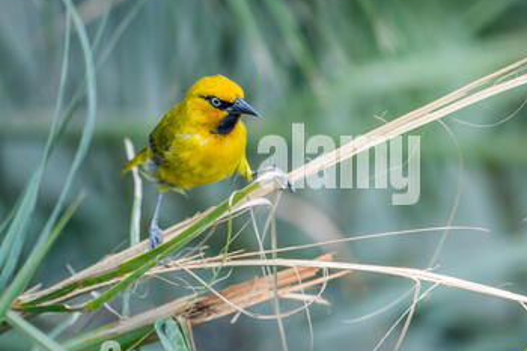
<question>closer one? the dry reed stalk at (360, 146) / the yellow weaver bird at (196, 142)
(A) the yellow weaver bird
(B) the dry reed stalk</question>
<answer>(B) the dry reed stalk</answer>
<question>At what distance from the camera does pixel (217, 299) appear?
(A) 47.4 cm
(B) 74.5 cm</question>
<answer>(A) 47.4 cm</answer>
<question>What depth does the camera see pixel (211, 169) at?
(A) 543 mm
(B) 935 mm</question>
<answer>(A) 543 mm</answer>
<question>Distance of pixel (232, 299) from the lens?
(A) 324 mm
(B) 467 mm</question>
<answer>(B) 467 mm</answer>
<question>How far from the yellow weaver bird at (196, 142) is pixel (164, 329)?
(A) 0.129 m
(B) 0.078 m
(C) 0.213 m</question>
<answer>(A) 0.129 m</answer>
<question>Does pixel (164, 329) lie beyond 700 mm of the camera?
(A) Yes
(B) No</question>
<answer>(B) No</answer>
